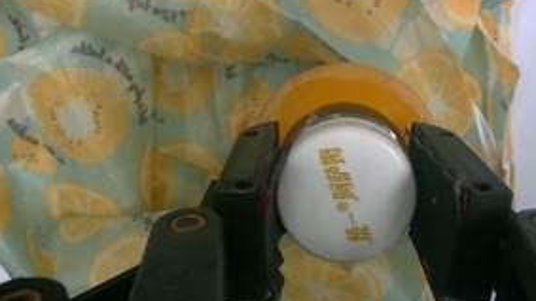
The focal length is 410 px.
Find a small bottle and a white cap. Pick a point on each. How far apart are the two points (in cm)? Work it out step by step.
Small bottle: pixel (343, 110), depth ≈ 10.2 cm
White cap: pixel (347, 182), depth ≈ 9.3 cm
Gap in the image plane ≈ 1.7 cm
Depth gap = 10.2 - 9.3 = 0.9 cm
Distance = √(gap in the image plane² + depth gap²) = √(1.7² + 0.9²) = 1.9 cm
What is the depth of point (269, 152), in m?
0.094
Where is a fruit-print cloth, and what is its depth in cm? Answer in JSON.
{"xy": [116, 31], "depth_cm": 17.5}
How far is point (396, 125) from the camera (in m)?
0.112
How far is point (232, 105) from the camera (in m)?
0.239
